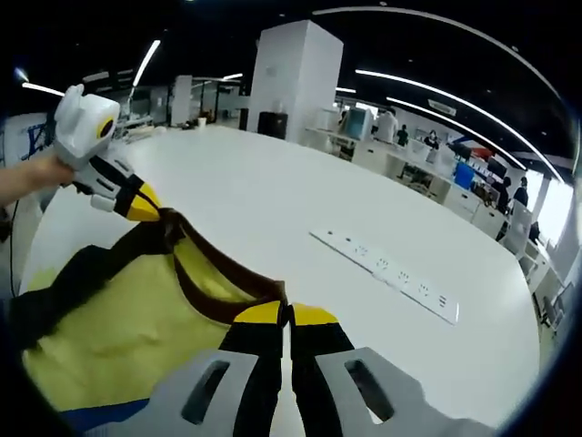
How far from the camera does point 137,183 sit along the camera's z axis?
188 millimetres

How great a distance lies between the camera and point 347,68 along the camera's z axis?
3.779 m

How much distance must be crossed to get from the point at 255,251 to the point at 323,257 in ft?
0.318

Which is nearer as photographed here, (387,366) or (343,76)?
(387,366)

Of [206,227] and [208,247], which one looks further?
[206,227]

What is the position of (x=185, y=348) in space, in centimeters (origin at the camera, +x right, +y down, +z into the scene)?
(-9.1, 11.6, 12.8)

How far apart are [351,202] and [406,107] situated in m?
6.310

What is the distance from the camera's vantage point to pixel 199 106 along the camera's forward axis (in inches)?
213.28

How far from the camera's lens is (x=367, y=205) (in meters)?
0.454

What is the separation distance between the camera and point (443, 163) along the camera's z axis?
1.494 m

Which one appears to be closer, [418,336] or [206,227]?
[418,336]

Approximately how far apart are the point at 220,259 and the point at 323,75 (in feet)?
10.685

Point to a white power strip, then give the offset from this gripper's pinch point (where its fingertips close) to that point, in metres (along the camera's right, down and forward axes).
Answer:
(386, 273), offset (0.138, 0.026, 0.129)

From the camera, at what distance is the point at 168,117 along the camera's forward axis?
16.187 feet

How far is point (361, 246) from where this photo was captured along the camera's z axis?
1.007 feet

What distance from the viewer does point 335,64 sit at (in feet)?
7.813

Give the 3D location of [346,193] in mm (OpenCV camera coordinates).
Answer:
(158, -71, 498)

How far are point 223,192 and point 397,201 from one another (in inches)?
19.41
